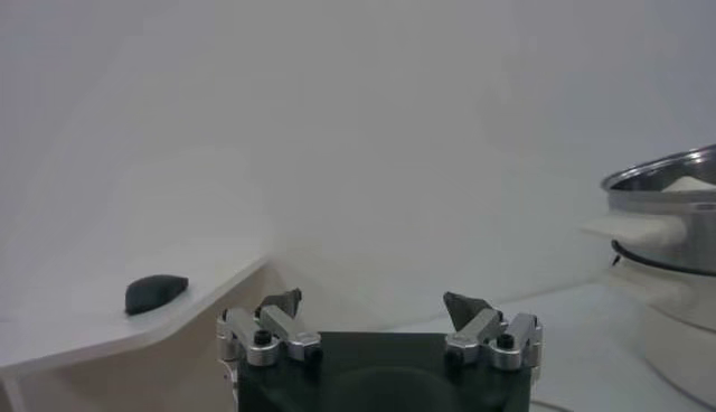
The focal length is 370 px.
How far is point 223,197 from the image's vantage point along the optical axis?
0.67 metres

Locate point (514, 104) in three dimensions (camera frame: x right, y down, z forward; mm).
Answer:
(264, -176, 627)

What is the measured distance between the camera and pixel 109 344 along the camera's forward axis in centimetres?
39.2

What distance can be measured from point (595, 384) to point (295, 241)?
495 millimetres

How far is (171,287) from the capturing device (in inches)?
20.64

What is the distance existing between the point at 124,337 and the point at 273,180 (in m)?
0.35

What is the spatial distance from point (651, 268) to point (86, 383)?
104.2 centimetres

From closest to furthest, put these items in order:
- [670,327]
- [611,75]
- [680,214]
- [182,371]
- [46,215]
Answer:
[680,214]
[670,327]
[611,75]
[46,215]
[182,371]

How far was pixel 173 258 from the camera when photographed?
0.70 meters

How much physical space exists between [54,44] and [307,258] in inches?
22.29

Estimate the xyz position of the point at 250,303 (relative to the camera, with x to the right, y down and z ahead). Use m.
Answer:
(-0.218, 0.191, 0.730)

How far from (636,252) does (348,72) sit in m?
0.48

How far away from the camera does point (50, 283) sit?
0.72 meters

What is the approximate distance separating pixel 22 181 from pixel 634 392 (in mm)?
989

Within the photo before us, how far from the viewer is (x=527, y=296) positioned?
682 millimetres

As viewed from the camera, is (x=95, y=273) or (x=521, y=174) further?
(x=95, y=273)

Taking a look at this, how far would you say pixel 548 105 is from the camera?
2.054 ft

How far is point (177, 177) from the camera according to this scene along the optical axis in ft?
2.19

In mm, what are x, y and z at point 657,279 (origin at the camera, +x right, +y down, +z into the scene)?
(286, 69, 350)

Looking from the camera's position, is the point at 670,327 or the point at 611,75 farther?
the point at 611,75

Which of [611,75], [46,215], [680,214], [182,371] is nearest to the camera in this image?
[680,214]

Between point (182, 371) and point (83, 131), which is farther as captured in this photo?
point (182, 371)

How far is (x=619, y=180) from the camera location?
0.45 m
